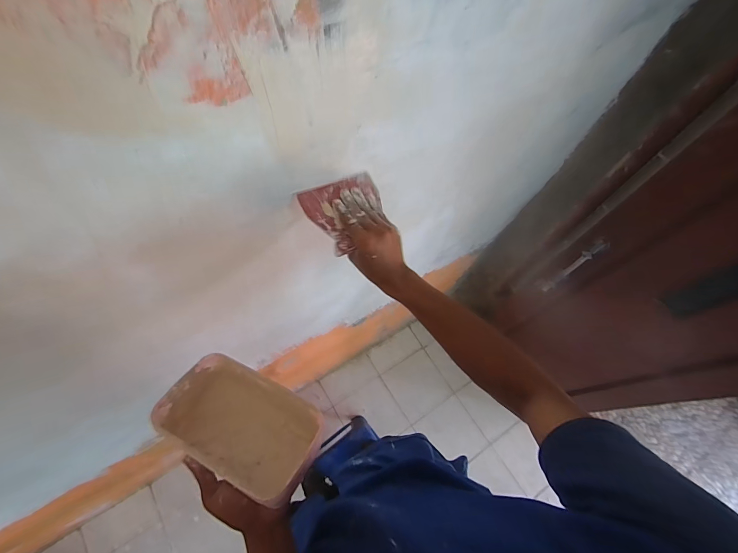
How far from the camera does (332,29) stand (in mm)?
314

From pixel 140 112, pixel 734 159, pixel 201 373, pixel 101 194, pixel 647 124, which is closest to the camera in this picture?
pixel 140 112

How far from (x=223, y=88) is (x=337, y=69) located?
12.1 cm

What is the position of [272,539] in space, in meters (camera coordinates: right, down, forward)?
(-0.110, 0.299, 0.382)

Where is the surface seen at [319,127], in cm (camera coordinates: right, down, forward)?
(-5.8, -17.8, 39.9)

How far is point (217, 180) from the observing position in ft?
1.23

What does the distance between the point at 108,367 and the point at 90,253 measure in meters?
0.29

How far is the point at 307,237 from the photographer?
58.4 cm

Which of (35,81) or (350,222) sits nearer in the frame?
(35,81)

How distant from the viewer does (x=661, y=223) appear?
101.5 centimetres

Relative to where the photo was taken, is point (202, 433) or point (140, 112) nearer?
point (140, 112)

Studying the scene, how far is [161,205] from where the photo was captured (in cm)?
36.0

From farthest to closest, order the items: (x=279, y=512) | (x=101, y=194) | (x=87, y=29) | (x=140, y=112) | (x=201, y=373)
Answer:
(x=201, y=373) → (x=279, y=512) → (x=101, y=194) → (x=140, y=112) → (x=87, y=29)

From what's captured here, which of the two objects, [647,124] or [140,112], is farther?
[647,124]

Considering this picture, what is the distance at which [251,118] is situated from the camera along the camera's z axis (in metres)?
0.34

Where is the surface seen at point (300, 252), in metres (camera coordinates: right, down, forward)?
(-0.128, -0.044, 0.624)

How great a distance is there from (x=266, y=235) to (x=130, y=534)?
1766 millimetres

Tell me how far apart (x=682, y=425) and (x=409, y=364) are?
169.9cm

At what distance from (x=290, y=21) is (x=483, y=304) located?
1814 millimetres

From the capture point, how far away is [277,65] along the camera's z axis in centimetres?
31.2

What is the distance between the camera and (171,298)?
50.7 centimetres

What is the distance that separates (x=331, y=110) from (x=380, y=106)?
73 millimetres

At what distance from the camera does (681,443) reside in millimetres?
1953
